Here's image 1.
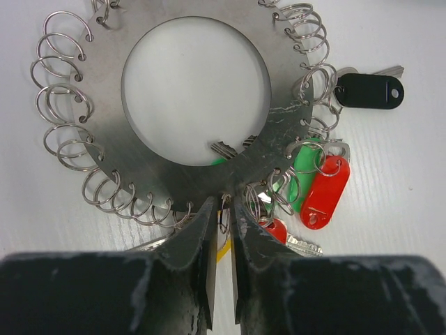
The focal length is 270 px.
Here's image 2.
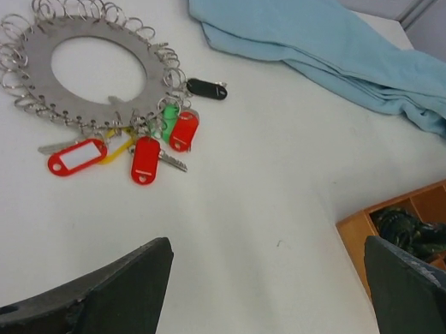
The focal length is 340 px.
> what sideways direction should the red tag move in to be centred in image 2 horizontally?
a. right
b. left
a
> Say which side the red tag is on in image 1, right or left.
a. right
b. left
a
